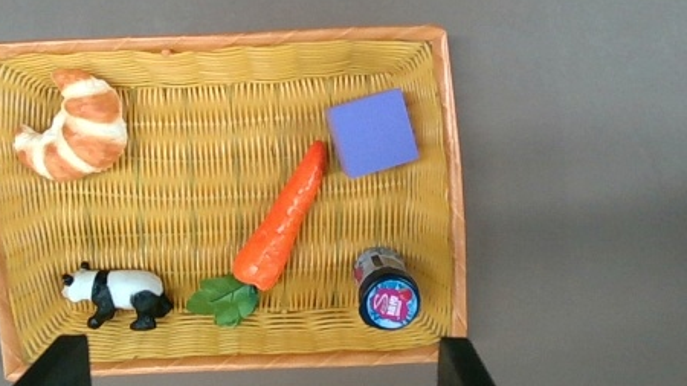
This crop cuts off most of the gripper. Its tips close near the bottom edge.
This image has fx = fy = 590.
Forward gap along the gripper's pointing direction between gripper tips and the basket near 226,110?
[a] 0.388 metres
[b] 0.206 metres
[a] 0.388 metres
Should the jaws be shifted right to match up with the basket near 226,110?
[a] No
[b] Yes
[a] No
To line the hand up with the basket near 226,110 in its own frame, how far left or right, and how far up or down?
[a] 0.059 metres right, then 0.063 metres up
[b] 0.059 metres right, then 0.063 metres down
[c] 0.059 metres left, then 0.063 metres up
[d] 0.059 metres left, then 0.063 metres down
[c] 0.059 metres left, then 0.063 metres up
